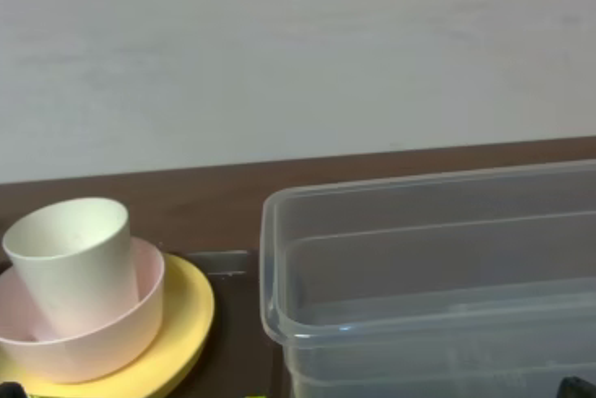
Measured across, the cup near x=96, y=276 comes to 7 centimeters.
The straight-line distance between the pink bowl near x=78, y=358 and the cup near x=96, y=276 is 5 centimeters.
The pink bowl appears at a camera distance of 31 centimeters.
